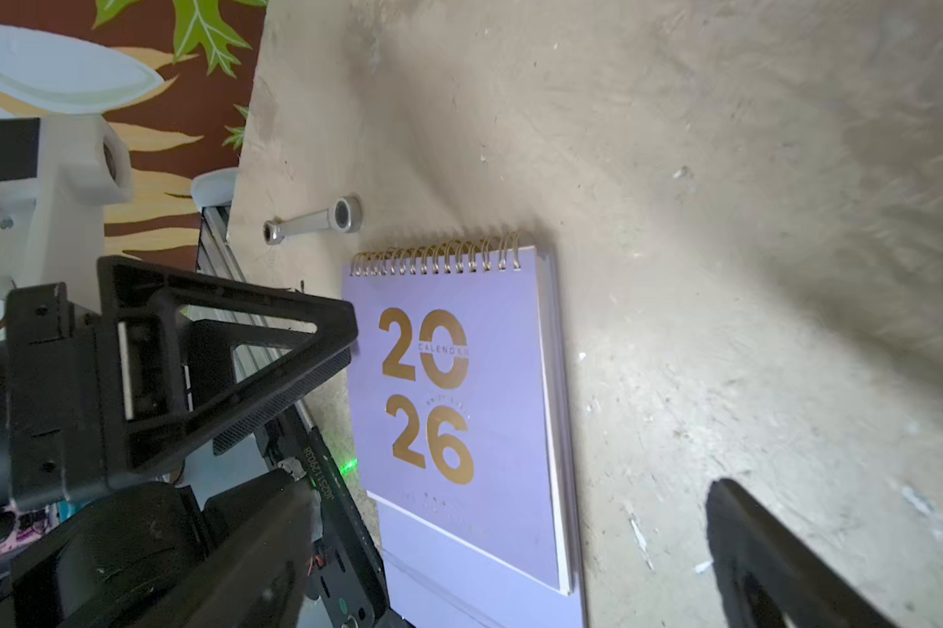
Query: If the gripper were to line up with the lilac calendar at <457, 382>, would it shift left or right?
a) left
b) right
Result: a)
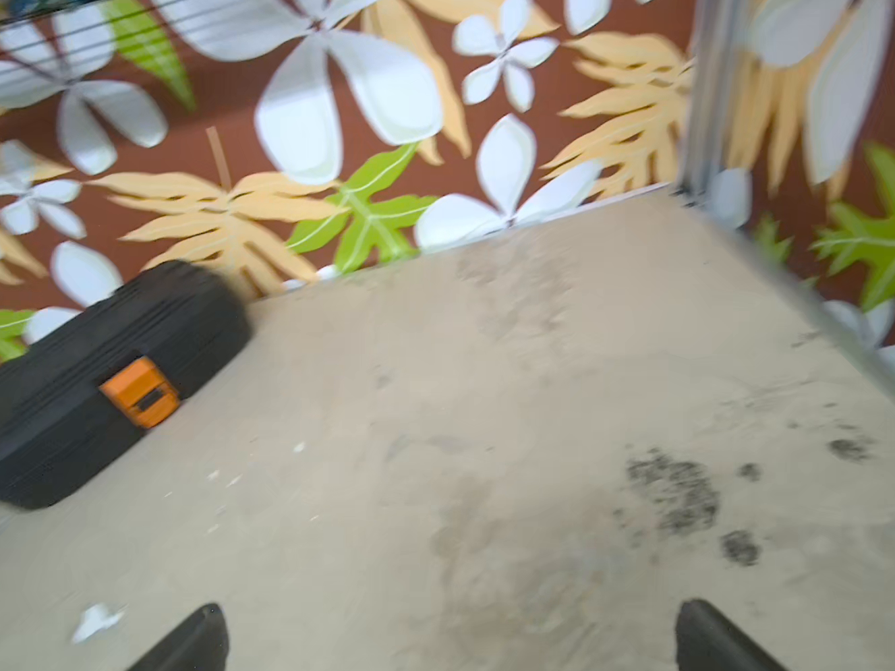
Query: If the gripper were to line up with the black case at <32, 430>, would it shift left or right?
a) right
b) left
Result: b)
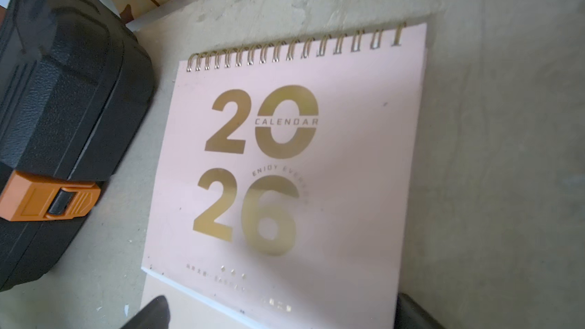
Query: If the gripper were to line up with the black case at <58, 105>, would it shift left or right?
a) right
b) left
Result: b)
